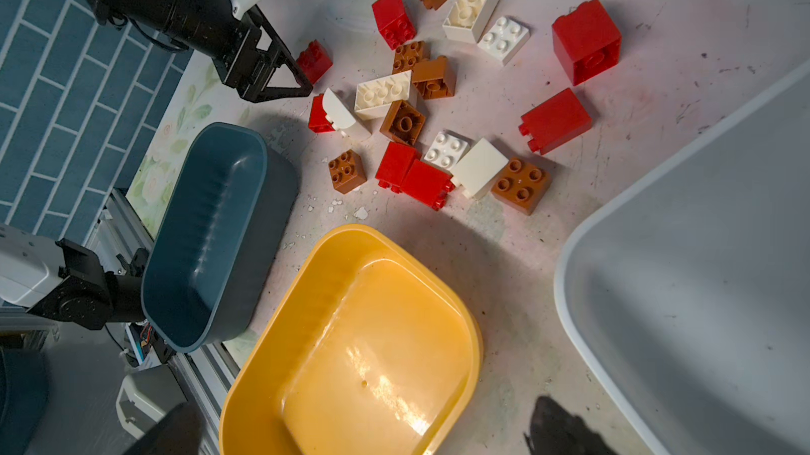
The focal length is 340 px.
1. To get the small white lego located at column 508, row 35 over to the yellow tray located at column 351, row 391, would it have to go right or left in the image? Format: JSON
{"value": "left"}
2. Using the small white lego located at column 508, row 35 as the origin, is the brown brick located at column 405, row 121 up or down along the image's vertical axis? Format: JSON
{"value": "down"}
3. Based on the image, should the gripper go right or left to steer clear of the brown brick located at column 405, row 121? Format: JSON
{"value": "left"}
